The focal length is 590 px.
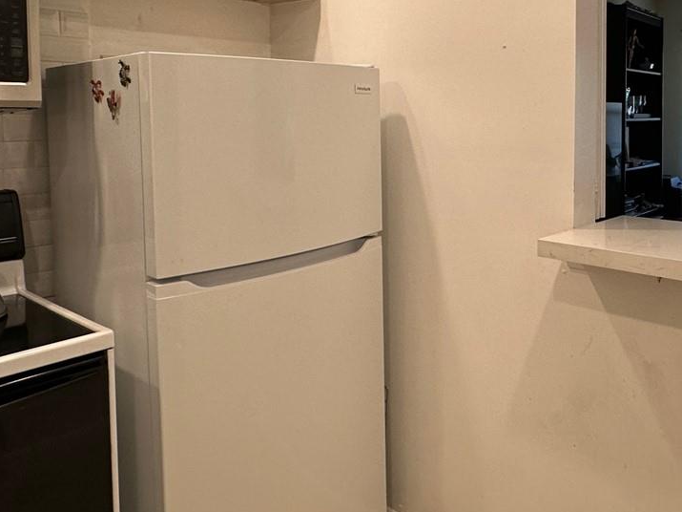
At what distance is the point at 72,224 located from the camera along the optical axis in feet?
5.93

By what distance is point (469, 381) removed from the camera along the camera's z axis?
1874 mm

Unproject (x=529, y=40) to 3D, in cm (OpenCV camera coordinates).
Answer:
(51, -58, 147)

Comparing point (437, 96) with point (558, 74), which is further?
point (437, 96)

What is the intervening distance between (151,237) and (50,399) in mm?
360

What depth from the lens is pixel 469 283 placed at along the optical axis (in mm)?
1800

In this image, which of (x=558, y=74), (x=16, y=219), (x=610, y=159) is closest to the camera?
(x=558, y=74)

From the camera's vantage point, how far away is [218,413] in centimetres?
162

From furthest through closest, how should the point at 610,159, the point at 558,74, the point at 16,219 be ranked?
the point at 610,159 → the point at 16,219 → the point at 558,74

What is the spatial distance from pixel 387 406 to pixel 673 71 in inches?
195

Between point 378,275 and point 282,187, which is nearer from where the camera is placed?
point 282,187

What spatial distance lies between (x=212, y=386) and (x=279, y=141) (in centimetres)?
61

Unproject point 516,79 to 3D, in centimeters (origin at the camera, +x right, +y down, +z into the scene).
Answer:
(49, -49, 153)

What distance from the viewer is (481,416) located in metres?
1.86

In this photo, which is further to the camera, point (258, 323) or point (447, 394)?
point (447, 394)

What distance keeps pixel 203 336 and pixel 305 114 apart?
1.98 ft

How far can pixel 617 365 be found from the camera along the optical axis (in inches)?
57.8

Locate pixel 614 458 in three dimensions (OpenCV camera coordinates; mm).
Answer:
(713, 507, 1535)

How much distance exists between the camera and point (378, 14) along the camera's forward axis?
1.87 meters

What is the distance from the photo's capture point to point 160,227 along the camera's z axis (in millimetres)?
1463

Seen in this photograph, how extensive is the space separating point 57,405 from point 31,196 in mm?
788

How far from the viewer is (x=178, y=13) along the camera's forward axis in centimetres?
208

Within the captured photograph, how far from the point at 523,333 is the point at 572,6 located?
0.91 meters
